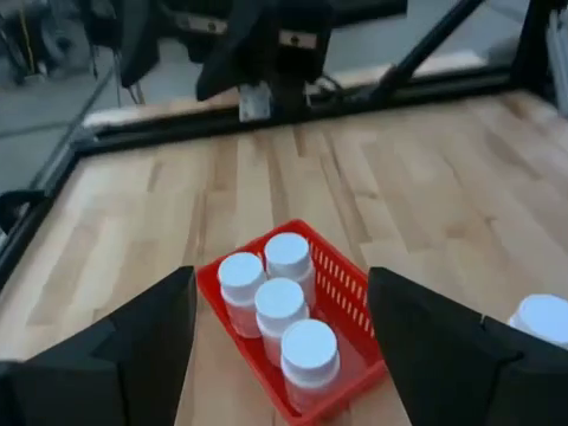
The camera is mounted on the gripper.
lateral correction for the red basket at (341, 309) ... right by 71 millimeters
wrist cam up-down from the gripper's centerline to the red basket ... down by 136 millimeters
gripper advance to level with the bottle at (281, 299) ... 141 millimeters
